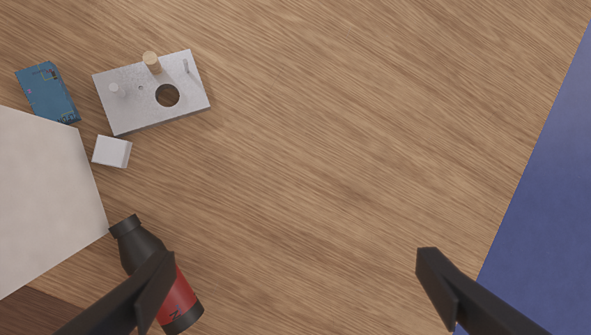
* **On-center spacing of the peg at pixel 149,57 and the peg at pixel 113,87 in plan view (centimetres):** 4.4 cm
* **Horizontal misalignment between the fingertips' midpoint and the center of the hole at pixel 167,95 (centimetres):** 13.8 cm
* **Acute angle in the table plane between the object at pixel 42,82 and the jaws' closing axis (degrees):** 67°
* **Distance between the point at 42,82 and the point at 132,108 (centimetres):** 9.0 cm
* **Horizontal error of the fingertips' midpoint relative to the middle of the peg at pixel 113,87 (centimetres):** 16.8 cm
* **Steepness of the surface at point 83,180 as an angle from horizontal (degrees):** 90°
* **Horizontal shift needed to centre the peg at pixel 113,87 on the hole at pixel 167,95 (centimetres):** 4.6 cm
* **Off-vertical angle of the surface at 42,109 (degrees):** 90°
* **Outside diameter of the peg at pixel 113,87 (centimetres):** 0.9 cm
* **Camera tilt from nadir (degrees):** 13°
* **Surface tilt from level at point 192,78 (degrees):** 0°
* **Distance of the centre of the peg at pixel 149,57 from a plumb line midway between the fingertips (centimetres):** 16.7 cm
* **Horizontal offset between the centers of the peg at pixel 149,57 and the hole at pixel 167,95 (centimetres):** 3.0 cm
